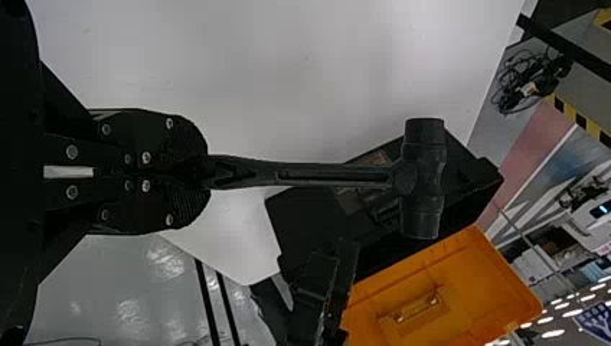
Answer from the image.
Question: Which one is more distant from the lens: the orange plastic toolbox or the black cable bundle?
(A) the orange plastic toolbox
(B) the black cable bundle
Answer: B

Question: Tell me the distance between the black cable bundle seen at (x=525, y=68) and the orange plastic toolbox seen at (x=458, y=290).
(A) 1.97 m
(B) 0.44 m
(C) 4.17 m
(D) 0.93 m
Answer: A

